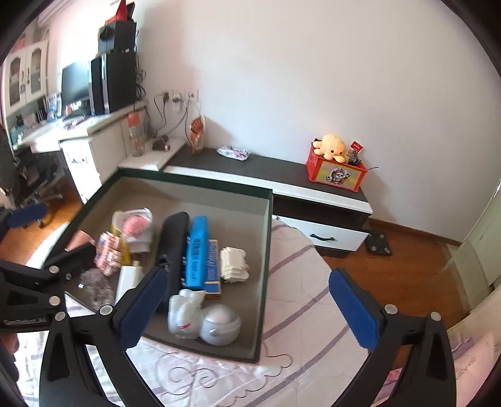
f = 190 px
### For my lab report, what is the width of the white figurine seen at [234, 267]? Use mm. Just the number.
32

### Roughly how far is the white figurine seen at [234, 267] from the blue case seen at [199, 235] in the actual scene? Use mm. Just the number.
63

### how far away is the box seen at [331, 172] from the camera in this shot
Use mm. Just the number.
989

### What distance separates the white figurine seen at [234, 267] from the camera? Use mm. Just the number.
213

